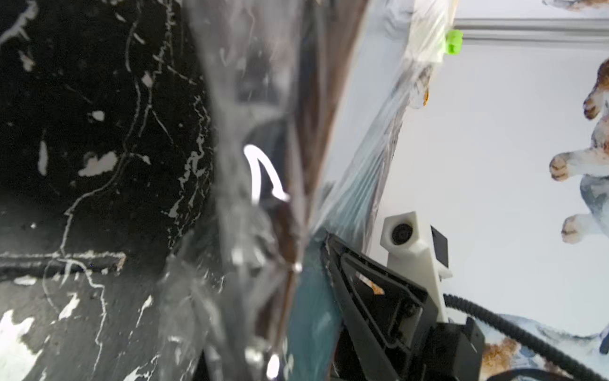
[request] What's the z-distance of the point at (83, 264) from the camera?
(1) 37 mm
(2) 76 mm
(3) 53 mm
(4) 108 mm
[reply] 4
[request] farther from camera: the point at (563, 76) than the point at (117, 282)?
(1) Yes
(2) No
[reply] 1
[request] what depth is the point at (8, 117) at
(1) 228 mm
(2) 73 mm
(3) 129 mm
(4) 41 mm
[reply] 2
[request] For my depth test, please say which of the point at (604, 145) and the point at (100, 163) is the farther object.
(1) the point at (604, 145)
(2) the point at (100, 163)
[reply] 1
